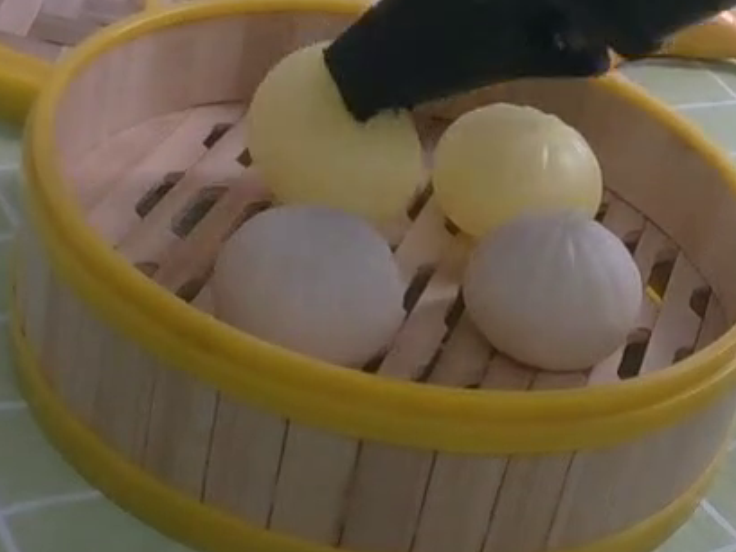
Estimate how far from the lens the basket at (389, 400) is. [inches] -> 15.2
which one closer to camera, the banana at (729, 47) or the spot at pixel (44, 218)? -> spot at pixel (44, 218)
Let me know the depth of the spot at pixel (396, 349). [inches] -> 17.8
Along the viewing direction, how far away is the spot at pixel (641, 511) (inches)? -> 17.2
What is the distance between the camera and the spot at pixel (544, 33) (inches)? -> 17.1
